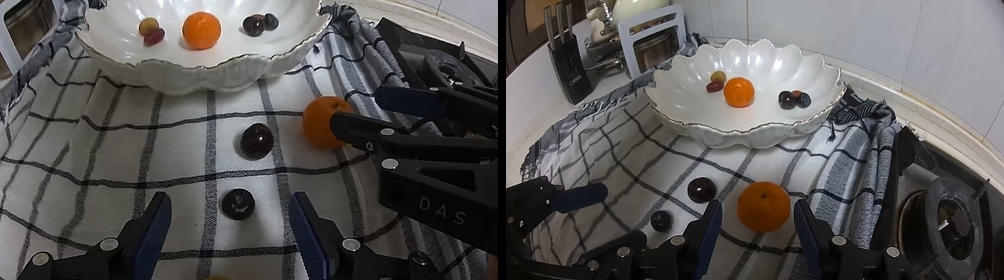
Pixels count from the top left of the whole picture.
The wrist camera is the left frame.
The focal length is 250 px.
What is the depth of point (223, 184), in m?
0.18
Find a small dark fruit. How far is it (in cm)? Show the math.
Position in the image: (238, 203)
Edges: (226, 192), (250, 216)
Size in pixels = √((250 − 226)² + (216 − 192)²) = 34 px
Real size ≈ 2.3 cm
Depth = focal length × real size ÷ size in pixels = 250 × 2.3 ÷ 34 = 16.9 cm
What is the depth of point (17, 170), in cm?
18.3
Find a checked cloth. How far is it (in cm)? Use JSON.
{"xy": [111, 148], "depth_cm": 20.1}
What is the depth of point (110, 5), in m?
0.27
